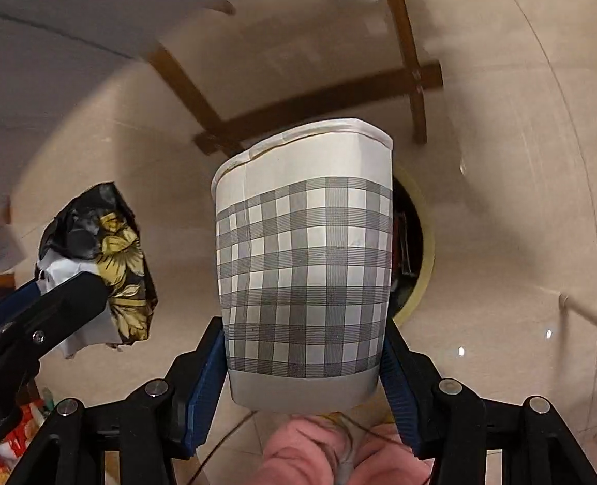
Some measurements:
Which has the lower depth value, the point at [362, 426] or the grey-checked paper cup at [303, 267]?
The grey-checked paper cup at [303, 267].

Which has the lower depth value, the point at [532, 370] or the point at [221, 456]?
The point at [532, 370].

Which has the lower depth value, the point at [300, 278] or the point at [118, 380]?
The point at [300, 278].

Which has the lower depth value, the point at [241, 426] or the point at [293, 360]?
The point at [293, 360].

what's the real distance the point at [362, 426] to the grey-checked paper cup at [303, 267]
Use cm.
61.8cm.

The point at [241, 426] to the point at [118, 380], how far? Use cm.
51.8cm.

From the point at [293, 360], how far is the point at [300, 278]? Use cm.
2.4cm.

